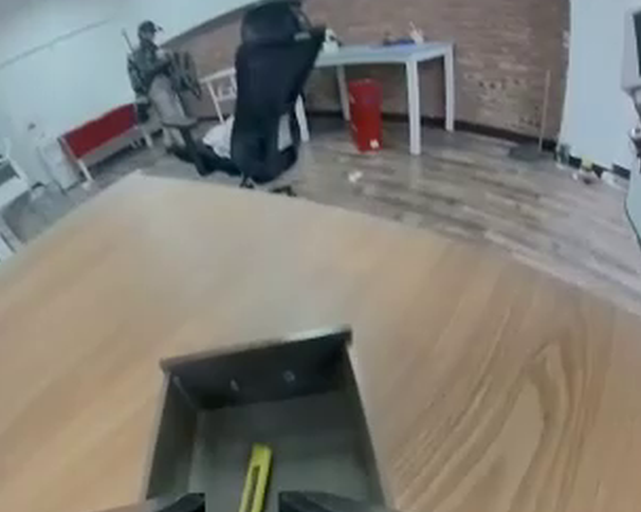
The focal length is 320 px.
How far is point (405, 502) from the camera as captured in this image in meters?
0.14

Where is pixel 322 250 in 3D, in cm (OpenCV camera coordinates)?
(0.2, -0.6, 33.3)

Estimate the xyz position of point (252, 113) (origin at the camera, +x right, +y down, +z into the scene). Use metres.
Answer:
(-0.265, -0.624, 1.366)

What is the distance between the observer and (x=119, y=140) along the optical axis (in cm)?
428.6

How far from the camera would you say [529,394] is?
0.19 metres

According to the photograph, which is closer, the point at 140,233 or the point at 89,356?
the point at 89,356

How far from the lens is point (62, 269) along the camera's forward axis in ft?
1.32

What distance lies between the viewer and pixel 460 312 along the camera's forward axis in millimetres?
250

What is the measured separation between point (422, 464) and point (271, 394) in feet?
0.33

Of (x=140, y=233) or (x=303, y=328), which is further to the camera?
(x=140, y=233)

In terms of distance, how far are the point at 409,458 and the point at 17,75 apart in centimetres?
578.6

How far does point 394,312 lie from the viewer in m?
0.26

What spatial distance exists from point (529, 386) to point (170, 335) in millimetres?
284

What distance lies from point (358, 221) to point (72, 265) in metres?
0.42

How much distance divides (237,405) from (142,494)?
91mm

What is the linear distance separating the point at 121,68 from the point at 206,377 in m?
5.67

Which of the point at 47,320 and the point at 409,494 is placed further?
the point at 47,320

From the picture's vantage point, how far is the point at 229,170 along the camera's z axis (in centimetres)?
155.4

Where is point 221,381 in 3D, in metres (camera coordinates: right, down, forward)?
(-0.059, 0.076, 0.177)

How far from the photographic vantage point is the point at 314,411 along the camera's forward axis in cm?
18.6

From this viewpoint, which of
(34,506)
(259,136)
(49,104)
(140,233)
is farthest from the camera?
(49,104)

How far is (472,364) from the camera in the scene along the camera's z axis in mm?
210

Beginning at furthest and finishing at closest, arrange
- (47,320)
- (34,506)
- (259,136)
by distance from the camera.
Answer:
(259,136) > (47,320) > (34,506)
